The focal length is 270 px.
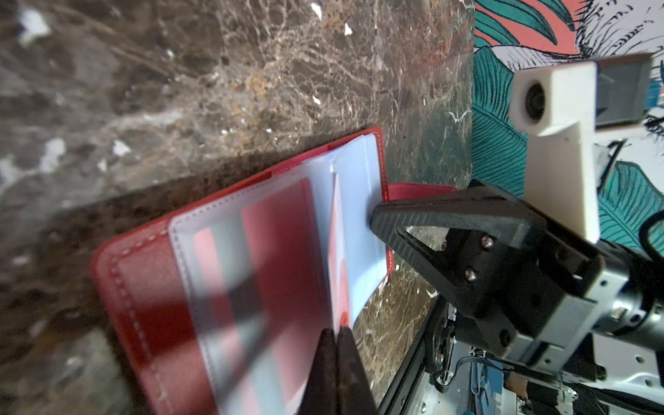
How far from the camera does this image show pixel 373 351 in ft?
0.68

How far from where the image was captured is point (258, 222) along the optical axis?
94mm

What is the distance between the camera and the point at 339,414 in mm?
65

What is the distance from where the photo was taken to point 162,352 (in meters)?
0.07

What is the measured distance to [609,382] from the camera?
0.923 ft

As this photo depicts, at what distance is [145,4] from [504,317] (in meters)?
0.19

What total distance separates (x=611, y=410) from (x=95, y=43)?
34.42 inches

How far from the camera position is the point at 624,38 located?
1.423 feet

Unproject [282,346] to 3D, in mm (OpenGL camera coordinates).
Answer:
(-20, -51, -110)

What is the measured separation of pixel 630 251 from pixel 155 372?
255 millimetres

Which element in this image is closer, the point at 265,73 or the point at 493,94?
the point at 265,73

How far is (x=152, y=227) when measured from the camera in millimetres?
68

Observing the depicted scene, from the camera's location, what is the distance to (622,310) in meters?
0.15

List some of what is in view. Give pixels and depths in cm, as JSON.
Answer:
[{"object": "red card", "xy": [262, 270], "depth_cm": 9.7}, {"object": "pale blue card", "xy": [363, 207], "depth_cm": 16.0}]

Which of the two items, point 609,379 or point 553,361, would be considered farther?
point 609,379

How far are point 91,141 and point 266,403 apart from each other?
0.10 metres

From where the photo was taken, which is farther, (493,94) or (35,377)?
(493,94)

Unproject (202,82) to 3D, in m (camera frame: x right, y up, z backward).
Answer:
(-0.041, 0.038, -0.083)
